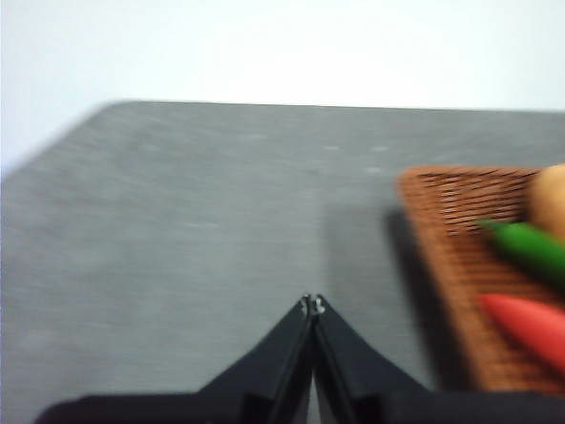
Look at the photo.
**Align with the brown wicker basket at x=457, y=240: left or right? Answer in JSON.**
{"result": "right"}

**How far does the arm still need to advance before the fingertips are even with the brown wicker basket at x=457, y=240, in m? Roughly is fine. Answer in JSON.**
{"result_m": 0.25}

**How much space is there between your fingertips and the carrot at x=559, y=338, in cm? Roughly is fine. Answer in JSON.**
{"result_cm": 20}

